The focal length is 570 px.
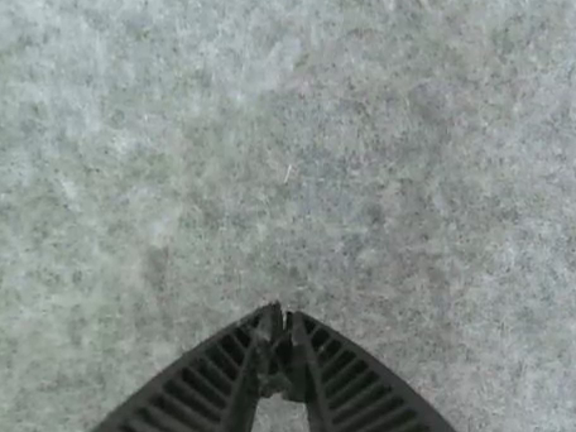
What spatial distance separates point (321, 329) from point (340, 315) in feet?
0.10

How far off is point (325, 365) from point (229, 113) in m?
0.08

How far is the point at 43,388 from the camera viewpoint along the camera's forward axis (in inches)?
5.47

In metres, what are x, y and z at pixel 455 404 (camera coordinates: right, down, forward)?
(0.046, 0.052, 0.154)

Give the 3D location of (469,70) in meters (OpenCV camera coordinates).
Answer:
(0.055, -0.044, 0.171)

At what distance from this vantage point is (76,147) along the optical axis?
0.15 m

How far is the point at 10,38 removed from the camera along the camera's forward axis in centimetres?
15.1

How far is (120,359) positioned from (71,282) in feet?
0.07

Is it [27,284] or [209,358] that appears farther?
[27,284]

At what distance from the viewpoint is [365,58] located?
166mm

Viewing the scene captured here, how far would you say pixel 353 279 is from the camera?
0.508ft

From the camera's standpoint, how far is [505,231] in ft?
0.54

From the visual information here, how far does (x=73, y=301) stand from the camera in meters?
0.14

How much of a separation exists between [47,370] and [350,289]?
0.255 feet

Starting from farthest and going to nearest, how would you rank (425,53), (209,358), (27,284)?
(425,53)
(27,284)
(209,358)

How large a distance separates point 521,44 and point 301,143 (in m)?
0.08

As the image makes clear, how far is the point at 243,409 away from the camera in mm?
106

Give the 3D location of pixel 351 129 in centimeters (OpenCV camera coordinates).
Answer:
(1.8, -2.5, 16.2)

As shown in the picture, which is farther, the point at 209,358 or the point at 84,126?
the point at 84,126

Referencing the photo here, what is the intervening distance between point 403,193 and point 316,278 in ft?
0.12

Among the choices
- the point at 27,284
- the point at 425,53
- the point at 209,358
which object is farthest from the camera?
the point at 425,53

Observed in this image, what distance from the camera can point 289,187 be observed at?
0.16m
